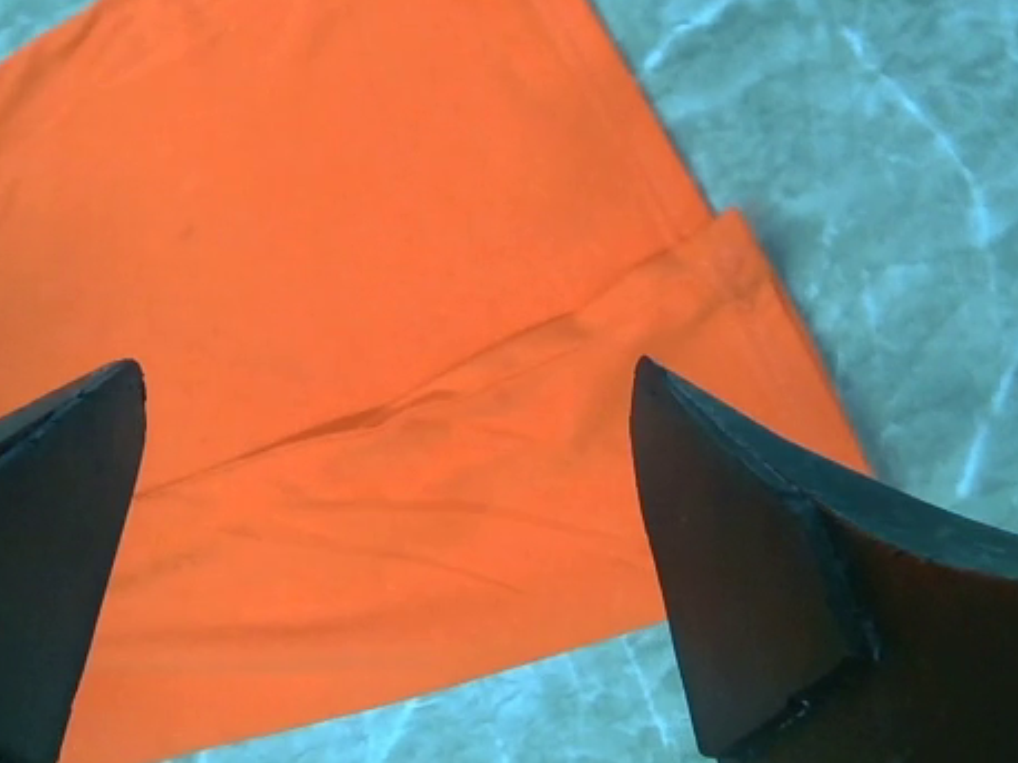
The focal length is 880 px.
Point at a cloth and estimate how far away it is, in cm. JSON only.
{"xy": [343, 170], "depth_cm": 35.1}
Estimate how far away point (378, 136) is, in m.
0.347
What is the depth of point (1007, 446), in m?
0.278
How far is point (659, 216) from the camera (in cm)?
31.2
